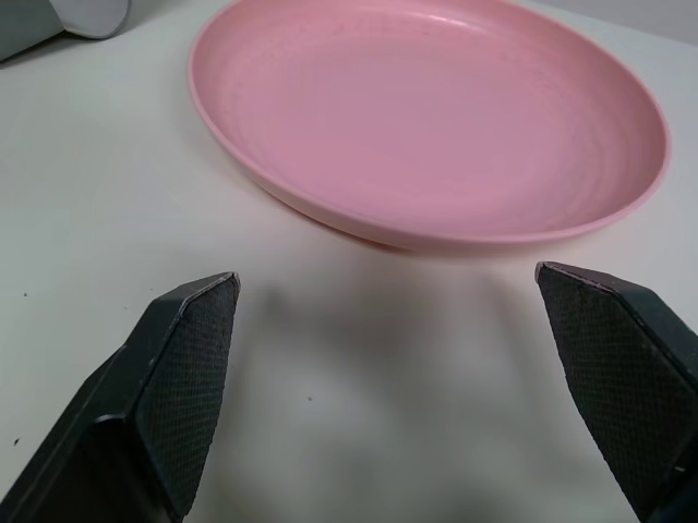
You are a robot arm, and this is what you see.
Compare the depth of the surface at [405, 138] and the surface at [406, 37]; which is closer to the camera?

The surface at [405, 138]

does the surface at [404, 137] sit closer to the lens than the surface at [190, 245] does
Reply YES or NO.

NO

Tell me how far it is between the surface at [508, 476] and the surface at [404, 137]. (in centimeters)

13.6 centimeters

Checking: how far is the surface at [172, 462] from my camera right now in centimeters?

6.6 centimeters

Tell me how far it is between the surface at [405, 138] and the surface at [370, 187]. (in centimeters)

3.8 centimeters

